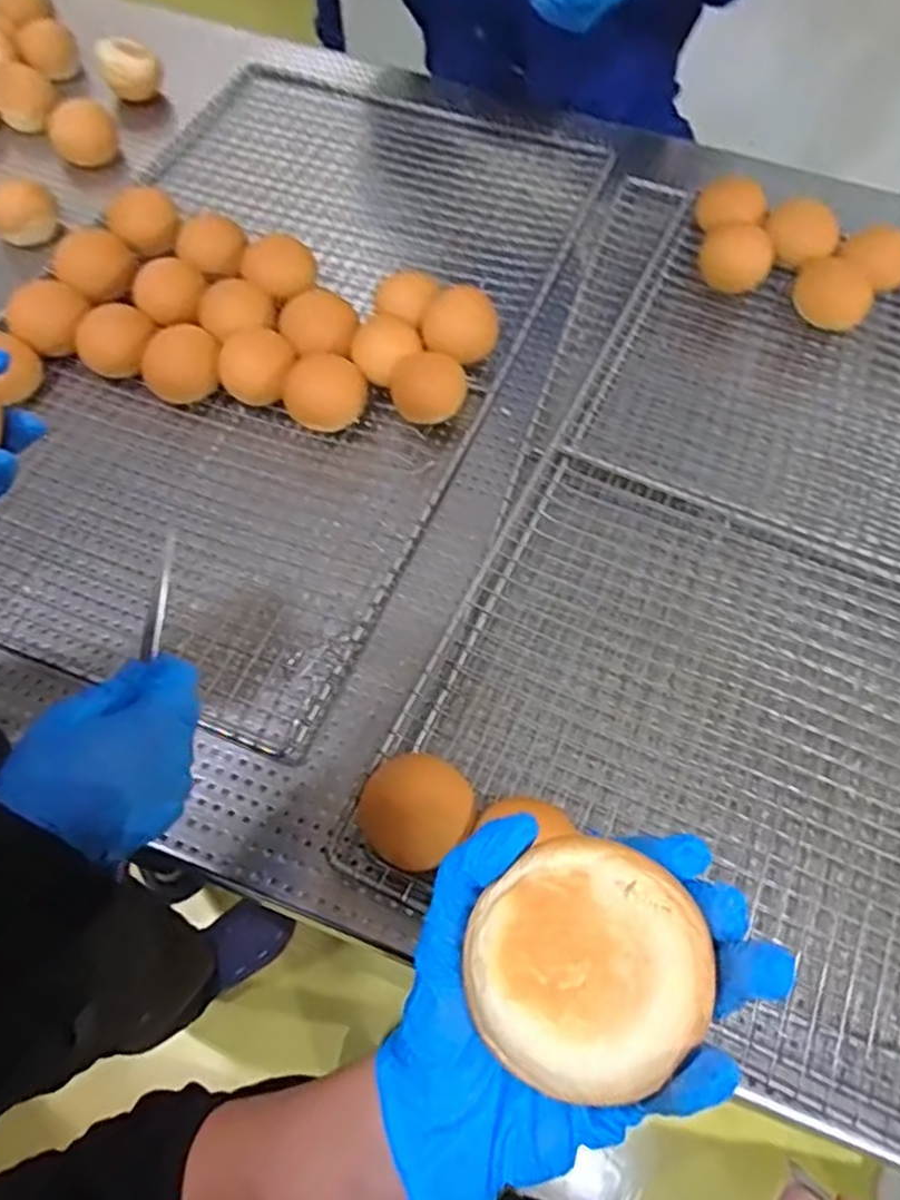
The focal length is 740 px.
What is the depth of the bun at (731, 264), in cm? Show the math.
Opposite edges: (697, 259), (774, 259)
Actual span: about 8.5 cm
Span in the image = 774 - 697 = 77 px
Depth = focal length * actual span / span in the image = 740 * 8.5 / 77 = 81.7 cm
